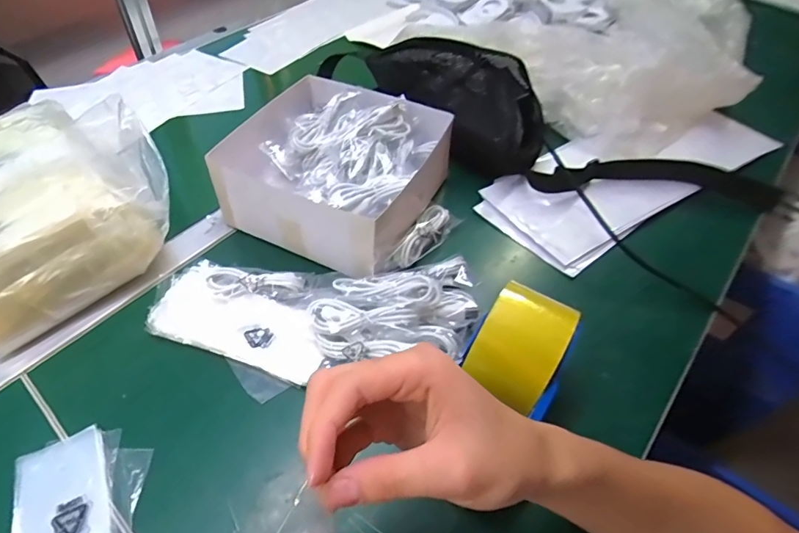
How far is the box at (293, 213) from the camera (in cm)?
51.9
